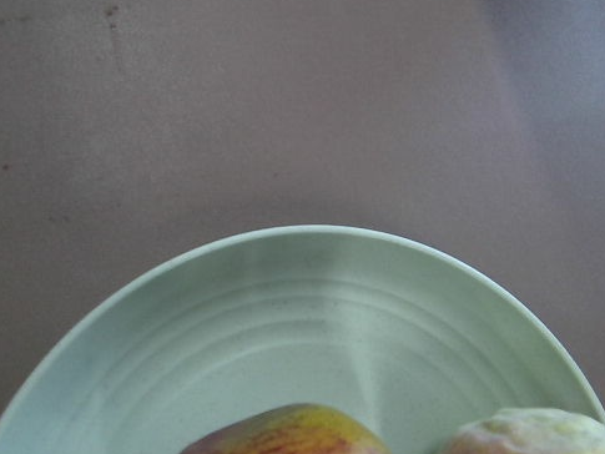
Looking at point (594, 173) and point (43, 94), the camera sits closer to point (43, 94).
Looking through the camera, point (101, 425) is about 18.7 cm away.
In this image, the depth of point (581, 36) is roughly 29.0 cm.
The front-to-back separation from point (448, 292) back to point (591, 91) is 6.4 cm.
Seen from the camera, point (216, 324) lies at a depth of 20.4 cm.
